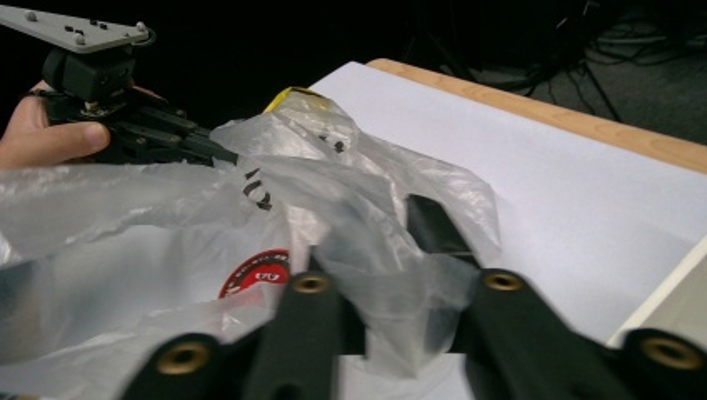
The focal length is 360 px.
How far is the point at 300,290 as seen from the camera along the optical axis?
69 millimetres

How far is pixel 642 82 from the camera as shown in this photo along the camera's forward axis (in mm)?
1324

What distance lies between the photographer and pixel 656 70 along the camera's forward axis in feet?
4.416

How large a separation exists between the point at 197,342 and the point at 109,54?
10.95 inches

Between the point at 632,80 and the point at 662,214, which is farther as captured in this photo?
the point at 632,80

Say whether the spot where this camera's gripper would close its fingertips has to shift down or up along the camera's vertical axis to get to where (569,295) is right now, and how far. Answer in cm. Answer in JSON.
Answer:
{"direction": "down", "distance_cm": 5.6}

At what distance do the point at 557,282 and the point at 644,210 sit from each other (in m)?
0.092

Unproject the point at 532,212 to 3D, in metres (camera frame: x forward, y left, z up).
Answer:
(0.293, -0.147, -0.009)

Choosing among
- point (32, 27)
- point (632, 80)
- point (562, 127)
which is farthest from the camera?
point (632, 80)

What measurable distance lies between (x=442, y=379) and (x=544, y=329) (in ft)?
0.641

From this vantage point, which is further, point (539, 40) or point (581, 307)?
point (539, 40)

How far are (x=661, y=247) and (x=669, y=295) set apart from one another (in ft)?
0.399

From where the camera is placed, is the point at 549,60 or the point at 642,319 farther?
the point at 549,60

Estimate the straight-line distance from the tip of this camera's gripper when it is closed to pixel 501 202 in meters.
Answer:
0.229

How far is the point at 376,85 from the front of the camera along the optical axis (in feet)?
1.629

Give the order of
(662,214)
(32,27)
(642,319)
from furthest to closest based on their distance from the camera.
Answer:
(662,214), (32,27), (642,319)

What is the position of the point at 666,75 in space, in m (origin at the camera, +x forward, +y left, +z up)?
(1.314, -1.148, 0.458)

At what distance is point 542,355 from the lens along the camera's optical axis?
5.3cm

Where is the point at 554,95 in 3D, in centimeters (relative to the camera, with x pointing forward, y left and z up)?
(140.6, -79.2, 41.2)

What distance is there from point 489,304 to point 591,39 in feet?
6.357

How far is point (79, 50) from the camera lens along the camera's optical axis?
0.232m

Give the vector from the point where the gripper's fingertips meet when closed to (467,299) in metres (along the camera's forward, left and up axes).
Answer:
(-0.042, -0.013, -0.011)

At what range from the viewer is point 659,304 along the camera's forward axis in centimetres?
15.1

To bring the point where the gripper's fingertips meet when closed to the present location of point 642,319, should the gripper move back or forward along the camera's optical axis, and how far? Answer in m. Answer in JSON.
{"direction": "forward", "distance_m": 0.036}

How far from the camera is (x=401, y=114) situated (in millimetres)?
436

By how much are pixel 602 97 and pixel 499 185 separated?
132.6 centimetres

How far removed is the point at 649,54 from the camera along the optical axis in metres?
1.419
